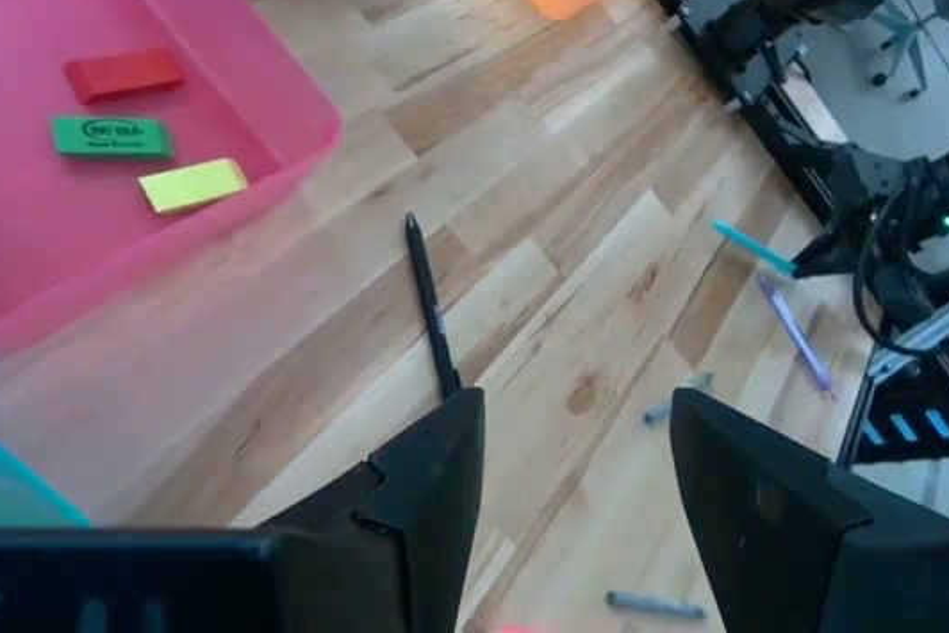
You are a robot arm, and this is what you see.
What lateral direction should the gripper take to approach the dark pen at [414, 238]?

left

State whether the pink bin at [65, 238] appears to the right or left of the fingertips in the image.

left

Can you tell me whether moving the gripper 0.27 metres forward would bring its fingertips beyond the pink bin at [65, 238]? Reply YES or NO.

YES

